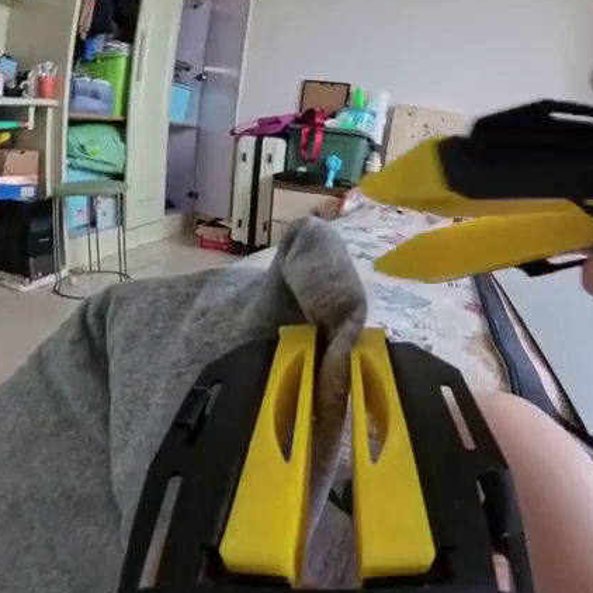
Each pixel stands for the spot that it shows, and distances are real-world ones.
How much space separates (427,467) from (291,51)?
3694 mm

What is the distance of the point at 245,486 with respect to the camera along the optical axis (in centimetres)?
7.2

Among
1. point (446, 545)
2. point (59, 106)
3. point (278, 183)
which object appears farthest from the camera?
point (278, 183)

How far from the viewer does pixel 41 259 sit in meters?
2.290

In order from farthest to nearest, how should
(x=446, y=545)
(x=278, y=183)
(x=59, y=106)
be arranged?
(x=278, y=183), (x=59, y=106), (x=446, y=545)

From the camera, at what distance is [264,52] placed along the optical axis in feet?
10.314

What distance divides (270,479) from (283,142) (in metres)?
3.099

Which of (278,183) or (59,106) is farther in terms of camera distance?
(278,183)

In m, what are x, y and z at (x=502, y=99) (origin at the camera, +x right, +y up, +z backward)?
(1.581, 1.583, -2.632)

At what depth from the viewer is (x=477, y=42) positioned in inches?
101.72

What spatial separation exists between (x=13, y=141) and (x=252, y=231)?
1.932 meters

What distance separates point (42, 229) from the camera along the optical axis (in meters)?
2.242

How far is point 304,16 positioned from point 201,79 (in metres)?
1.131

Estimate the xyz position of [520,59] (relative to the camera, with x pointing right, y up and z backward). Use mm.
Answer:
(1724, 1916, -2500)

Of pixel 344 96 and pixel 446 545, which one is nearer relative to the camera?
pixel 446 545

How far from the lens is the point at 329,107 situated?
9.936 feet

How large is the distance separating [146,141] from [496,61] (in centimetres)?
286.9

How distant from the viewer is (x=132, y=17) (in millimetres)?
2460

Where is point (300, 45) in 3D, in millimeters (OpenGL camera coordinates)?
(-8, 2158, -3035)

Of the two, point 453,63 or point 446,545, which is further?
point 453,63

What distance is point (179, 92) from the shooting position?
129.19 inches

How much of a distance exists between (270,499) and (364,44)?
11.690 feet

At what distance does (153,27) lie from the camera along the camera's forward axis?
2.597m
